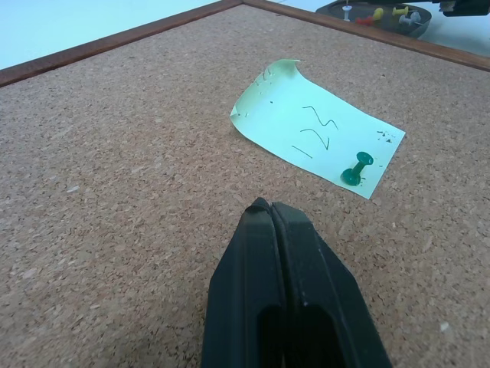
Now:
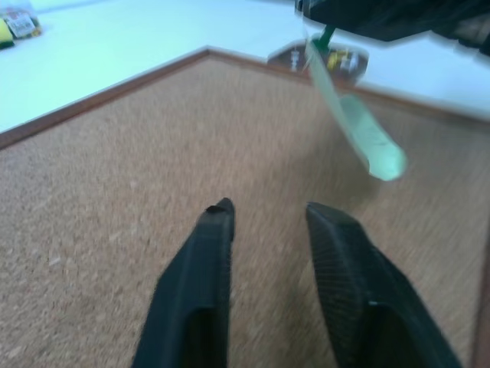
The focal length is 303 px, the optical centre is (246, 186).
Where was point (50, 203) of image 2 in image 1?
[70, 133]
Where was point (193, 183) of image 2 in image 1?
[223, 123]
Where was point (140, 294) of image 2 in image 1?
[163, 228]
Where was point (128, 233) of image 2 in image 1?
[151, 167]
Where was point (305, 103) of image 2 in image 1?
[348, 53]
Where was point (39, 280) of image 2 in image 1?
[56, 206]
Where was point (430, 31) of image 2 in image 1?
moved
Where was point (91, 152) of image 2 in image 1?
[115, 87]
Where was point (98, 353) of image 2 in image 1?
[116, 282]
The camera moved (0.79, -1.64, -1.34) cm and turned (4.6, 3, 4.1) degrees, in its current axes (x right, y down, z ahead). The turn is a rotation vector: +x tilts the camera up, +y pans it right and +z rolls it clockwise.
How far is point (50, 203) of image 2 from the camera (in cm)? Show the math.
Match in image 1: (70, 133)
Lens distortion: small
Corrected for the turn = (70, 133) rotated by (-4.6, -3, -4.1) degrees = (47, 170)
Parallax in y = 170 - 203 = -33 px
Pixels from centre = 170 - 186 = -16 px
Depth = (focal length * move down - pixels from centre * move ahead) / parallax = (303 * (-1.64) - (-16) * (-1.34)) / (-33) = (-496.92 - 21.44) / (-33) = -518.36 / (-33) = 15.7 cm
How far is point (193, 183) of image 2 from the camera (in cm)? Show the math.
Match in image 1: (223, 123)
Lens distortion: small
Corrected for the turn = (223, 123) rotated by (-4.6, -3, -4.1) degrees = (204, 150)
Parallax in y = 150 - 183 = -33 px
Pixels from centre = 150 - 186 = -36 px
Depth = (focal length * move down - pixels from centre * move ahead) / parallax = (303 * (-1.64) - (-36) * (-1.34)) / (-33) = (-496.92 - 48.24) / (-33) = -545.16 / (-33) = 16.5 cm
